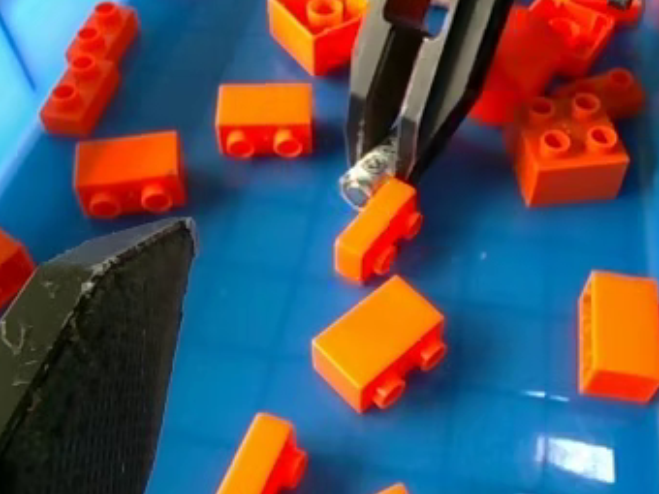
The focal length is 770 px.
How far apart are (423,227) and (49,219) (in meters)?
0.109

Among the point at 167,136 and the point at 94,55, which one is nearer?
the point at 167,136

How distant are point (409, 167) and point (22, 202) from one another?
0.378 feet

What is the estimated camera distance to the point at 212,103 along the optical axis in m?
0.259

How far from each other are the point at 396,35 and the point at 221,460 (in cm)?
12.4

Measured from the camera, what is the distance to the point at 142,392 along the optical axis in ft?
0.271

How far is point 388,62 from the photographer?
0.222 m

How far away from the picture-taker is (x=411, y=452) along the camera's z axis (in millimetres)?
188

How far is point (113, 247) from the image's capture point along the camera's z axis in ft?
0.271

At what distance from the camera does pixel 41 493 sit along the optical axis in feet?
0.210

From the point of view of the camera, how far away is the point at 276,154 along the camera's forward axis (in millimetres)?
243

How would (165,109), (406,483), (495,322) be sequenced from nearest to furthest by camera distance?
(406,483), (495,322), (165,109)

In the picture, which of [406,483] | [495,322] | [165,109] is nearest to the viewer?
[406,483]

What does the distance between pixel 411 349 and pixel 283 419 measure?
3.6cm

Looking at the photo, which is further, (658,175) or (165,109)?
(165,109)

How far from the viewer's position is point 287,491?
182mm

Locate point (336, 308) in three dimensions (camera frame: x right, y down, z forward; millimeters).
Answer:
(2, 17, 211)

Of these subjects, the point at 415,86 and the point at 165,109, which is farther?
the point at 165,109

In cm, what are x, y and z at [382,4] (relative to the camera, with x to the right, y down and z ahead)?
(1.5, -7.0, 21.6)

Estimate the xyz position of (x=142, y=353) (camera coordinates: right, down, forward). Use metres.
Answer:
(-0.019, 0.011, 0.083)

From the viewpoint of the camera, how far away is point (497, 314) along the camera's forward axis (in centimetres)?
20.8

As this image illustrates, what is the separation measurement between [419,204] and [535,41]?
68 mm

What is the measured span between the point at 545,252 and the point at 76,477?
17.4 centimetres
